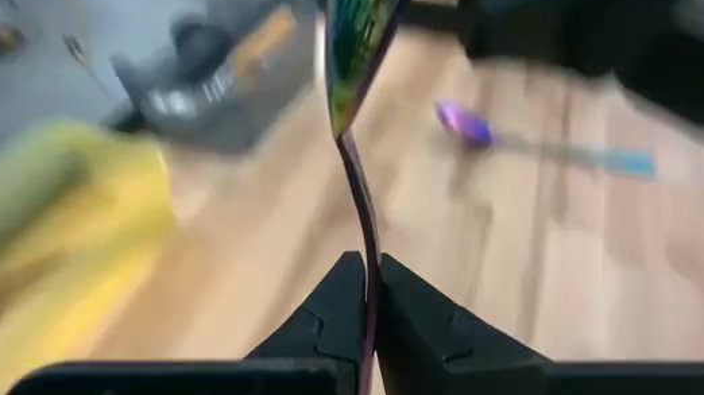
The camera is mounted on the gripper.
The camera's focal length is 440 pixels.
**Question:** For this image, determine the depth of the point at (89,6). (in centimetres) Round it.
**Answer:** About 257 centimetres from the camera.

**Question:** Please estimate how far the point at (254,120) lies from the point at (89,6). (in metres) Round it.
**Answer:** Approximately 2.87 metres.

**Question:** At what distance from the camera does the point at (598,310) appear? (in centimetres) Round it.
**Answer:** 32 centimetres, roughly.

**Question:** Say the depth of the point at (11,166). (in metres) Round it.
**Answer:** About 0.33 metres from the camera.

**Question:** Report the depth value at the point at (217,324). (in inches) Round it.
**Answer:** Its depth is about 12 inches.

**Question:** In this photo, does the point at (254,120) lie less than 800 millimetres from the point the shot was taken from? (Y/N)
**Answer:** Y.

